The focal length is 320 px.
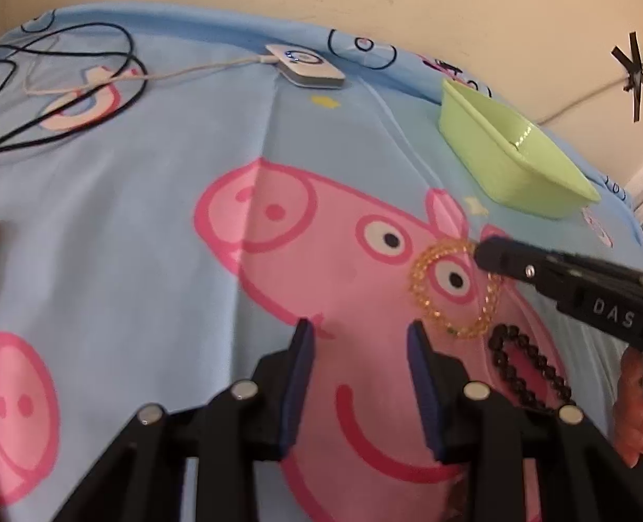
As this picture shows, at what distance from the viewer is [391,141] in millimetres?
250

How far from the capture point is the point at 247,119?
207mm

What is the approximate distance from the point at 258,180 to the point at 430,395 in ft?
0.461

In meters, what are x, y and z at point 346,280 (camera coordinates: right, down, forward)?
(0.012, 0.009, 0.153)

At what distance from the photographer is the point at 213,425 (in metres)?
0.067

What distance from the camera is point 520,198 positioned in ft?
0.779

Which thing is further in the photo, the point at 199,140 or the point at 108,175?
the point at 199,140

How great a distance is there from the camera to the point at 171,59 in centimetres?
23.6

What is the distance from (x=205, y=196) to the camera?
0.157 meters

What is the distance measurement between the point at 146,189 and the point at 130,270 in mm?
49

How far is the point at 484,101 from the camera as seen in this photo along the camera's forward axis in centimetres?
31.4

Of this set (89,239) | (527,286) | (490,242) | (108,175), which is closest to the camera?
(89,239)

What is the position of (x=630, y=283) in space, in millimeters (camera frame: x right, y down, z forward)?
(133, 11, 92)

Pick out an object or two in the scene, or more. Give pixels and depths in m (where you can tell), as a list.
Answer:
- translucent amber bead bracelet (451, 285)
- light-blue printed cloth (146, 186): 0.148 m
- looped black cables (41, 81)

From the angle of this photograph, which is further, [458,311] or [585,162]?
[585,162]

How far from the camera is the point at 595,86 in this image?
0.325m

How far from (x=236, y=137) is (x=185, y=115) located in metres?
0.045

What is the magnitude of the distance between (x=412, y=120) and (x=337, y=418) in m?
0.283
